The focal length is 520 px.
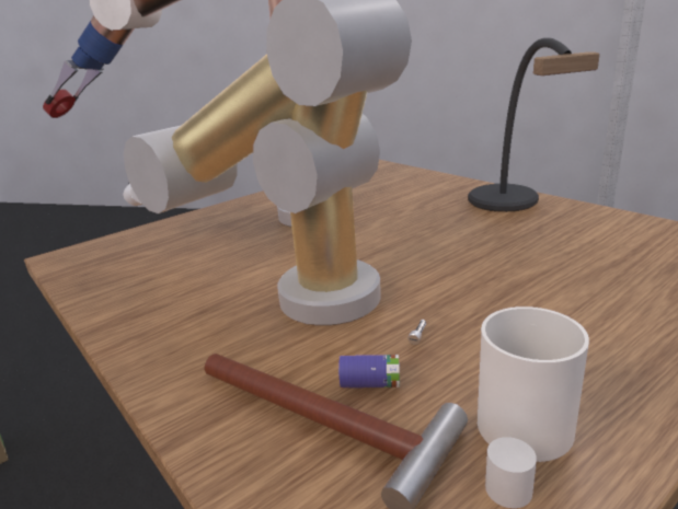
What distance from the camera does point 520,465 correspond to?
0.39 m

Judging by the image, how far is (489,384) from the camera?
438 millimetres

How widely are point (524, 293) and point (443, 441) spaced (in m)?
0.32

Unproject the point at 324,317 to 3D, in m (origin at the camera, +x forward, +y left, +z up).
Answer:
(0.649, 0.018, -0.079)

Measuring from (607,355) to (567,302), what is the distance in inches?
4.49

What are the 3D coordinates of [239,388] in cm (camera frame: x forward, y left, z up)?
(54.3, 10.4, -14.0)

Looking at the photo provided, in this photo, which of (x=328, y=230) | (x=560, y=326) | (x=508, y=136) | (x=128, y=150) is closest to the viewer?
(x=560, y=326)

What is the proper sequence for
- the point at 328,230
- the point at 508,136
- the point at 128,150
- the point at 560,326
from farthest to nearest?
1. the point at 508,136
2. the point at 128,150
3. the point at 328,230
4. the point at 560,326

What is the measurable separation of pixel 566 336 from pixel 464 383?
12.3 centimetres

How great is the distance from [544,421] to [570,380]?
0.04 meters

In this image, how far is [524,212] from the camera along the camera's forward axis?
96.4 cm

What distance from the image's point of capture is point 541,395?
41.0cm

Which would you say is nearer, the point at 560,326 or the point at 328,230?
the point at 560,326

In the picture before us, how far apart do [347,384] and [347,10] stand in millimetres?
366

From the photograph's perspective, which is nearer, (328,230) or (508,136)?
(328,230)

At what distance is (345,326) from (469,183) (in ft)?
2.05

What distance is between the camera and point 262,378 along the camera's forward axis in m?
0.53

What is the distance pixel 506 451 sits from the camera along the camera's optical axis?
0.40 m

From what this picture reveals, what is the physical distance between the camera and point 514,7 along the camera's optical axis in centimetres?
257.4

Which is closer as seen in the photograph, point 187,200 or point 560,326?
point 560,326

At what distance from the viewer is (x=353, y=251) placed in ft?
2.19

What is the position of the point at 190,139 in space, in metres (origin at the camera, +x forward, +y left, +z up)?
(0.657, 0.188, 0.145)

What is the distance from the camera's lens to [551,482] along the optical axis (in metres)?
0.42
